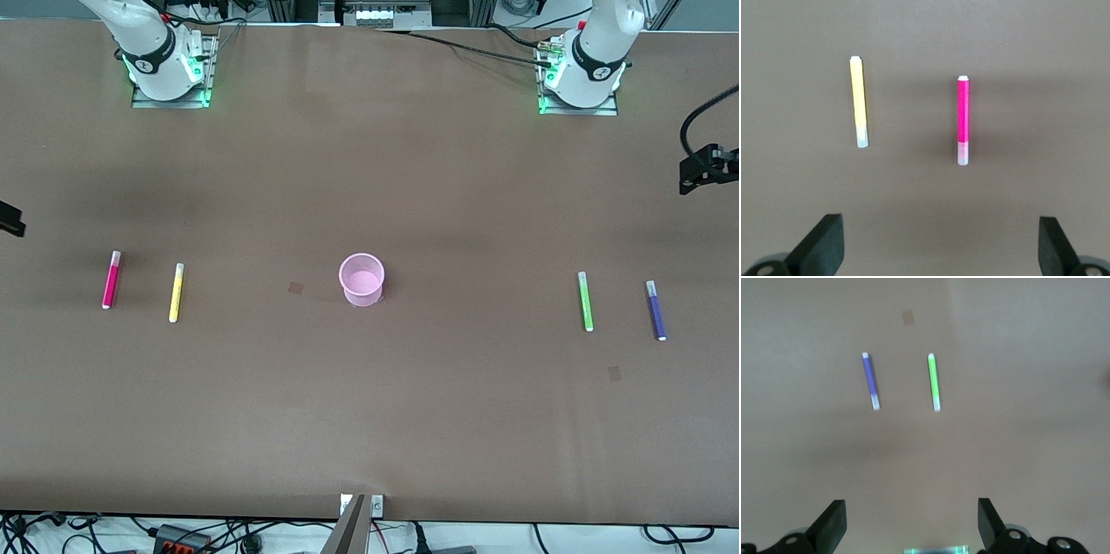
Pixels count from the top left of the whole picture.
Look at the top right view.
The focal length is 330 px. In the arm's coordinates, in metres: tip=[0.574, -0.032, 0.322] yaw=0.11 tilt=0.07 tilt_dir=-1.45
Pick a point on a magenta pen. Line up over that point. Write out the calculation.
Magenta pen: pixel (964, 120)
Going straight down, the gripper lands at: (956, 102)
Error right in the image ≈ 0.011 m
Error up in the image ≈ -0.025 m
Image right, in the arm's axes = (cos(yaw), sin(yaw)) = (cos(0.11), sin(0.11)) = (0.994, 0.110)
Image up, in the arm's axes = (-sin(yaw), cos(yaw)) = (-0.110, 0.994)
Move = error right * image right + error up * image up = 0.011 * (0.994, 0.110) + (-0.025) * (-0.110, 0.994) = (0.014, -0.024) m
Goal = tip + move = (0.574, -0.032) + (0.014, -0.024) = (0.588, -0.056) m
Distance to move = sqrt(0.014^2 + (-0.024)^2) = 0.028 m
Lined up before moving (within 0.02 m)? 0.028 >= 0.02, so no
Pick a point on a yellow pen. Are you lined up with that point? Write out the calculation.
Yellow pen: pixel (858, 102)
Going straight down, the gripper lands at: (956, 102)
Error right in the image ≈ -0.141 m
Error up in the image ≈ 0.002 m
Image right, in the arm's axes = (cos(yaw), sin(yaw)) = (cos(0.11), sin(0.11)) = (0.994, 0.110)
Image up, in the arm's axes = (-sin(yaw), cos(yaw)) = (-0.110, 0.994)
Move = error right * image right + error up * image up = -0.141 * (0.994, 0.110) + 0.002 * (-0.110, 0.994) = (-0.140, -0.014) m
Goal = tip + move = (0.574, -0.032) + (-0.140, -0.014) = (0.434, -0.046) m
Distance to move = sqrt((-0.140)^2 + (-0.014)^2) = 0.141 m
Lined up (within 0.02 m)? 0.141 >= 0.02, so no
